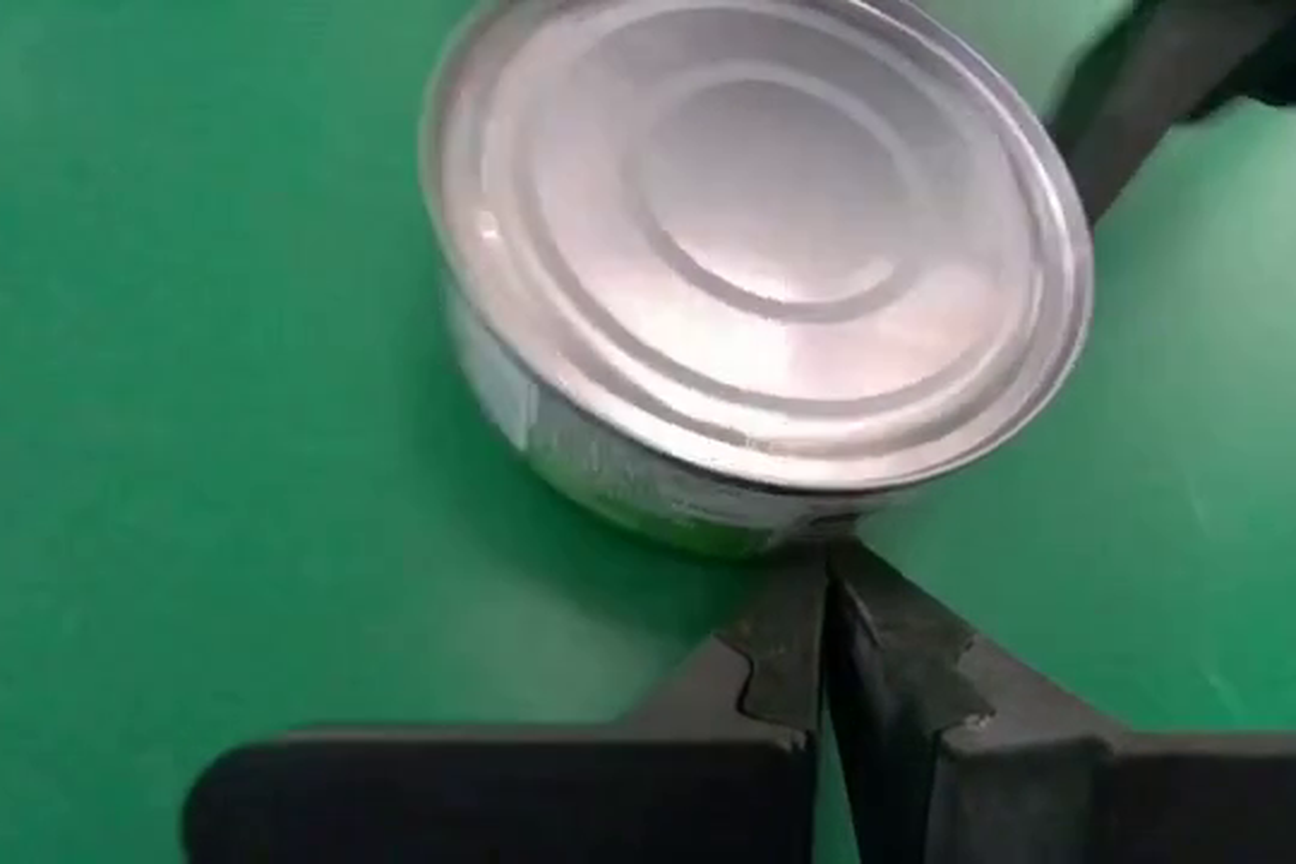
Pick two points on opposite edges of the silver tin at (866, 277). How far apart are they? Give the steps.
Actual size ≈ 8.1 cm
Edge pixels: (452, 277), (1090, 277)
Apparent size = 1090 − 452 = 638 px
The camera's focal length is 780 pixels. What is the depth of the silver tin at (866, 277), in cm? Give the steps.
Distance from the camera = focal length × actual size / apparent size = 780 × 8.1 / 638 = 9.9 cm
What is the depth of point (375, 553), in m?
0.100
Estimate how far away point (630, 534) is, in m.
0.106
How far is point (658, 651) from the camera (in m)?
0.104
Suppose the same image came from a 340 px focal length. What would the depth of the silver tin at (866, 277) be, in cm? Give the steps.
Distance from the camera = focal length × actual size / apparent size = 340 × 8.1 / 638 = 4.3 cm
